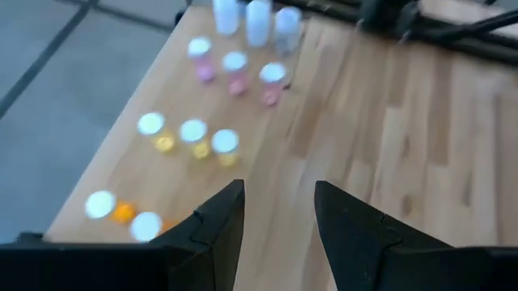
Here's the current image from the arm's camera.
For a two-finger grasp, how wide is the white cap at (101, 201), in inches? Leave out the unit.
1.1

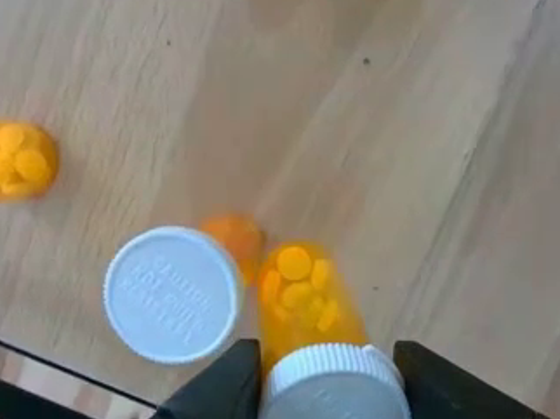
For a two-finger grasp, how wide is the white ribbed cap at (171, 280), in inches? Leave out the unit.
1.1

